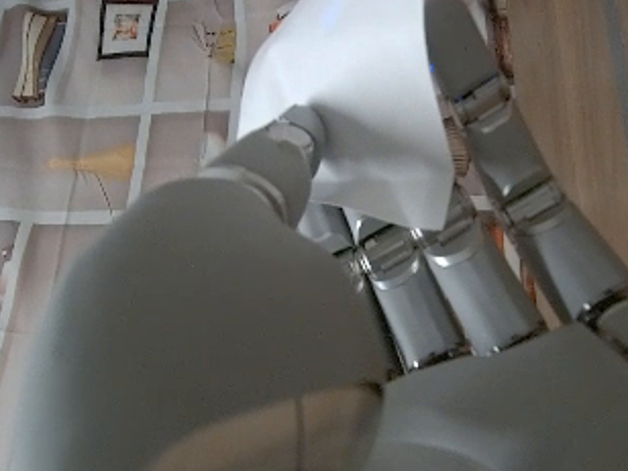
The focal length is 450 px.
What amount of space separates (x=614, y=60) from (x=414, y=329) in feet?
0.852

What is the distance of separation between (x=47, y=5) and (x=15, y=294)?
0.459 m

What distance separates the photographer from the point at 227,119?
66.4 centimetres

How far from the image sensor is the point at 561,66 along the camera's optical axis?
37.2 centimetres

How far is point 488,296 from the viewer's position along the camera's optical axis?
0.343ft

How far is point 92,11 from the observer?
31.27 inches

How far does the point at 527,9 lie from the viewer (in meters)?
0.475

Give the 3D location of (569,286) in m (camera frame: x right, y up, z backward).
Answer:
(0.056, -0.010, -0.093)

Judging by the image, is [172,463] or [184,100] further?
[184,100]

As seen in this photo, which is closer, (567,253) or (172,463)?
(172,463)

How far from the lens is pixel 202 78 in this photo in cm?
69.8

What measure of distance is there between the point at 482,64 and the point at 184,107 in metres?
0.635

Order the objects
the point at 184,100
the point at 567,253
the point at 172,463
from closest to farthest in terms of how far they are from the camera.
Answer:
the point at 172,463, the point at 567,253, the point at 184,100

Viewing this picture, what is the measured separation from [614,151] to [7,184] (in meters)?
0.778

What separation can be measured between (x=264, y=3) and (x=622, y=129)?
1.923 feet

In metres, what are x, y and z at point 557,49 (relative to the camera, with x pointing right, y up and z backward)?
(0.215, 0.150, -0.381)

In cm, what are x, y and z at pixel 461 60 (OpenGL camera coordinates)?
(3.8, 4.1, -11.2)

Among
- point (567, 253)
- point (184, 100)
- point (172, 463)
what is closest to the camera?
point (172, 463)

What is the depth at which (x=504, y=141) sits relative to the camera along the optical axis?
10.7 cm

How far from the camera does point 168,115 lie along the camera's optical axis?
2.266ft

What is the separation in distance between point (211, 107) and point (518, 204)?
0.626m

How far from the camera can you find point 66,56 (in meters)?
0.775
